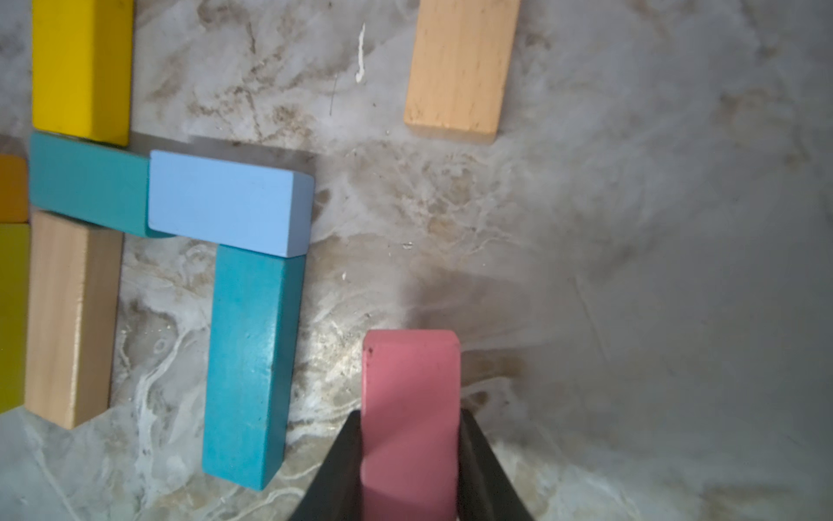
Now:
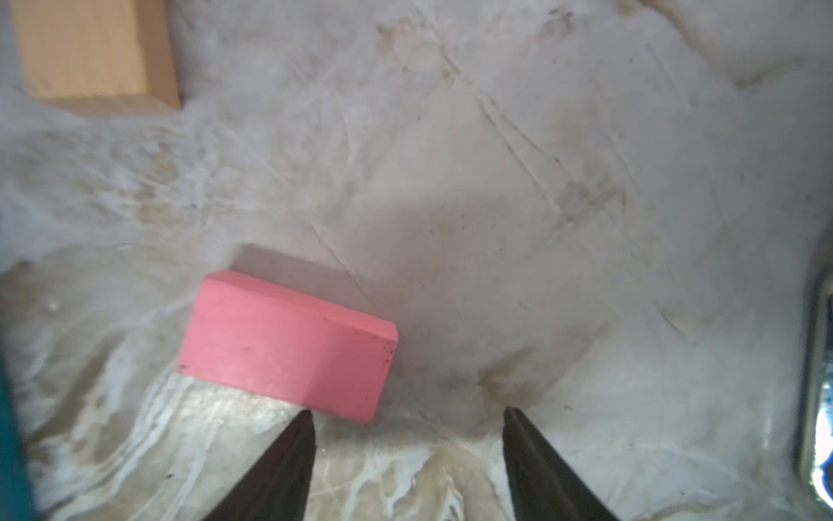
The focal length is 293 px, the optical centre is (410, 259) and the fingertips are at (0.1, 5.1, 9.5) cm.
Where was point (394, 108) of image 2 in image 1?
[708, 182]
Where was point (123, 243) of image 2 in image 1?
[408, 244]
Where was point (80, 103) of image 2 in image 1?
[428, 129]
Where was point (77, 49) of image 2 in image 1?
[450, 88]
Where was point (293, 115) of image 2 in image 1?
[593, 168]
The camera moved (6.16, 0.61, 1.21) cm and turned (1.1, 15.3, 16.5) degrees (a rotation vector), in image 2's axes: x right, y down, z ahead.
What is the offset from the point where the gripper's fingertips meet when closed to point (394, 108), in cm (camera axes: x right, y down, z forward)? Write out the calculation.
In image 1: (708, 182)
Lens distortion: small
With the camera's turn undone = (708, 182) rotated by (-1.1, -15.3, -16.5) degrees = (555, 145)
Disparity in x = 555 - 394 = 161 px
Pixels from centre = 555 - 410 = 145 px
Depth = (focal length * move right - pixels from centre * move ahead) / disparity = (293 * 6.16 - 145 * 1.21) / 161 = (1804.88 - 175.45) / 161 = 1629.43 / 161 = 10.1 cm
Right of the camera ~ -0.6 cm
Down from the camera ~ -4.8 cm
Offset = (right, down, depth) - fingertips = (-0.6, -4.8, 10.1) - (0.1, 5.1, 9.5) = (-0.7, -9.9, 0.6) cm
Between the fingers? no
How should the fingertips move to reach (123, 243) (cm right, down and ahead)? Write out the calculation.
In image 1: (408, 244)
Lens distortion: small
With the camera's turn undone = (408, 244) rotated by (-1.1, -15.3, -16.5) degrees = (325, 262)
Disparity in x = 325 - 123 = 202 px
Pixels from centre = 325 - 410 = -85 px
Depth = (focal length * move right - pixels from centre * move ahead) / disparity = (293 * 6.16 - (-85) * 1.21) / 202 = (1804.88 - (-102.85)) / 202 = 1907.73 / 202 = 9.4 cm
Right of the camera = (x - centre x) * depth / focal length = (123 - 410) * 9.4 / 293 = -9.2 cm
Down from the camera = (y - centre y) * depth / focal length = (243 - 259) * 9.4 / 293 = -0.5 cm
Offset = (right, down, depth) - fingertips = (-9.2, -0.5, 9.4) - (0.1, 5.1, 9.5) = (-9.3, -5.6, -0.1) cm
Between the fingers? no
